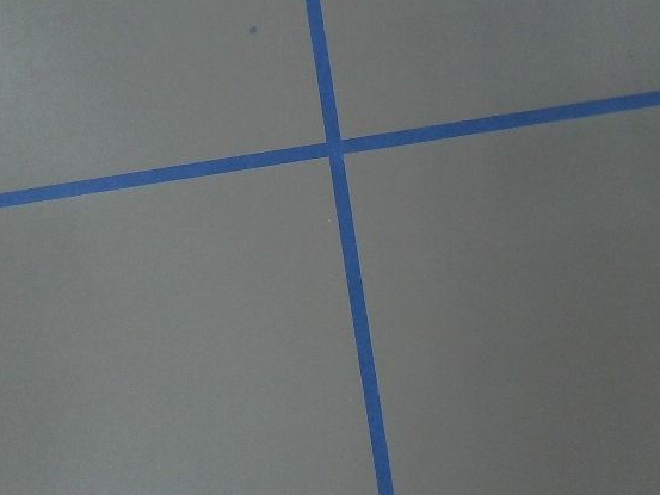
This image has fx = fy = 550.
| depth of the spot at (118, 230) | 15.1 inches |
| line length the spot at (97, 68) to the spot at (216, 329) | 8.0 inches |
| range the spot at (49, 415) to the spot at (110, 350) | 2.5 inches |
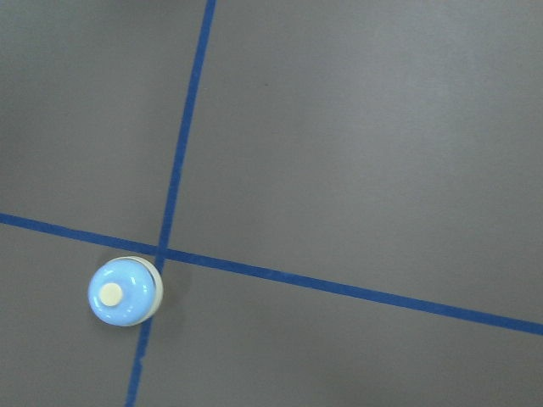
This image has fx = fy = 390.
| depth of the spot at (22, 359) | 15.6 inches |
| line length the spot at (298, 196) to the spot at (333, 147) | 2.4 inches |
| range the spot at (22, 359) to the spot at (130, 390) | 4.7 inches |
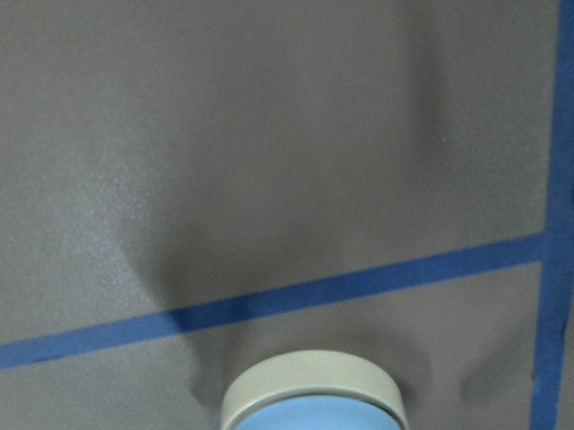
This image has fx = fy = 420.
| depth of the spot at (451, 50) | 4.1 inches |
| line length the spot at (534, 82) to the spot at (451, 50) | 1.0 inches |
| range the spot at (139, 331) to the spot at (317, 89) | 4.2 inches |
